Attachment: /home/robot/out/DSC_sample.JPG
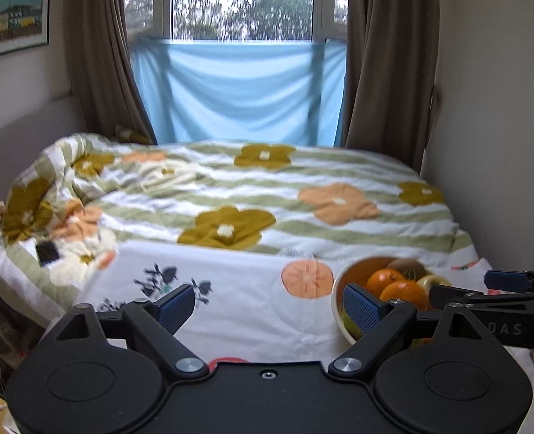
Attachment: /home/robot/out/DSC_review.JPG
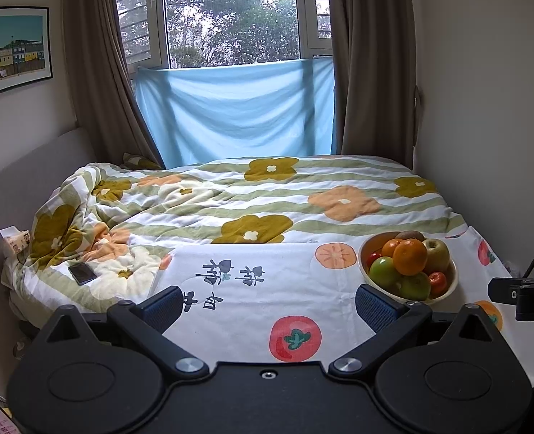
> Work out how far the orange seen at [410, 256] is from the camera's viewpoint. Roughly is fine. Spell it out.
Fourteen inches
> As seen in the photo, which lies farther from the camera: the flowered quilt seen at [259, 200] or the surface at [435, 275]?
The flowered quilt seen at [259, 200]
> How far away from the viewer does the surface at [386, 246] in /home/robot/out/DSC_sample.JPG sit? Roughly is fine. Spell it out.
Twenty-nine inches
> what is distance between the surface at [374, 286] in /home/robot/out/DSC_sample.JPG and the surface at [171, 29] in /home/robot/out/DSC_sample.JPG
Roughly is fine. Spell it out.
Sixty-seven inches
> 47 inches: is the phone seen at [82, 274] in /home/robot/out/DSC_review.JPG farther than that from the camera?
No
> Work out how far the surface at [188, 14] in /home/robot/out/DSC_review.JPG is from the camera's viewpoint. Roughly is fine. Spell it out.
Fifty-one inches
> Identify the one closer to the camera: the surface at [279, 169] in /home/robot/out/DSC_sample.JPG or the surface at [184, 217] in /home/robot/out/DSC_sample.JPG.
The surface at [184, 217] in /home/robot/out/DSC_sample.JPG
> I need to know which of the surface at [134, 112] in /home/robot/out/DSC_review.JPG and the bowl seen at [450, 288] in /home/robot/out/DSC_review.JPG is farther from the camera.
The surface at [134, 112] in /home/robot/out/DSC_review.JPG
